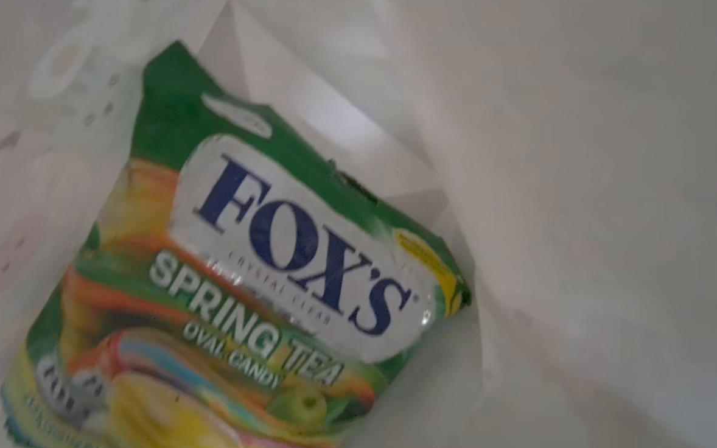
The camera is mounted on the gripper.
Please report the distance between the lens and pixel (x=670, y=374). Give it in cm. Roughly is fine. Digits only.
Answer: 12
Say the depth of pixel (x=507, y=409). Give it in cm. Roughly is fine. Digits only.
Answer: 14
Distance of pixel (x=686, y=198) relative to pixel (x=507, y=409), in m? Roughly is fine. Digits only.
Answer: 0.08
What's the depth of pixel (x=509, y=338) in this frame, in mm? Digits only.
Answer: 149
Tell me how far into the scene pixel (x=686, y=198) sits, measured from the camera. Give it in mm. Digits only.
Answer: 134
